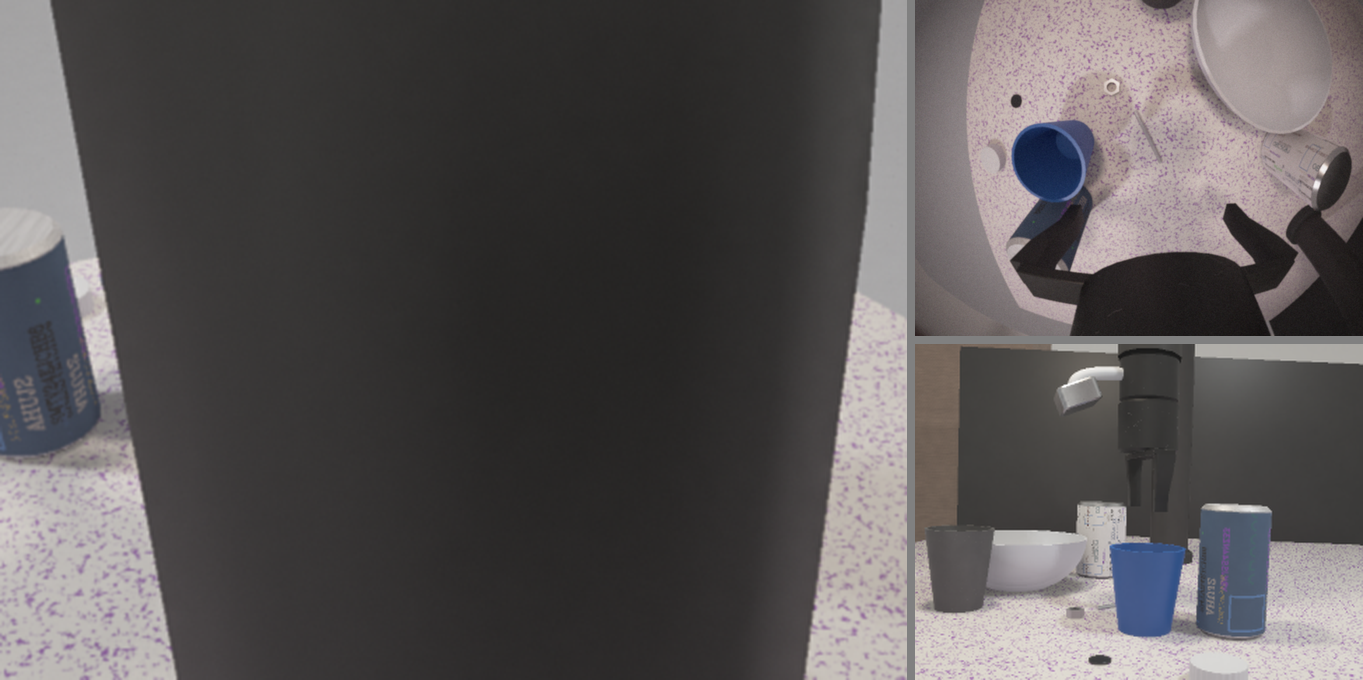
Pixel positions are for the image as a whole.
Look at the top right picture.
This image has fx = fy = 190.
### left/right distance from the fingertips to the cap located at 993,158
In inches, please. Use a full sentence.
Lining my fingers up with the cap located at 993,158 takes a sideways move of 8.4 in to the left.

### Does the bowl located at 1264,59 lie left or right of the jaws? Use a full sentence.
The side of the gripper that the bowl located at 1264,59 is on is the right.

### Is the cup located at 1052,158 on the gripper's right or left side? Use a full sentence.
Compared with the jaws, the cup located at 1052,158 is off to the left.

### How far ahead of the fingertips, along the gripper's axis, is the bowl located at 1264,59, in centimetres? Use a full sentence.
The bowl located at 1264,59 lies ahead of the gripper tips, along the gripper axis, by 10.6 cm.

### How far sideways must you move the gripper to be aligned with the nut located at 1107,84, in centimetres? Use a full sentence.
The TCP must translate sideways to align with the nut located at 1107,84, by 4.5 cm to the left.

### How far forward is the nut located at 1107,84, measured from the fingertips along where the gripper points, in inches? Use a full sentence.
Measured along the approach axis, the fingertips are short of the nut located at 1107,84 by 4.0 in.

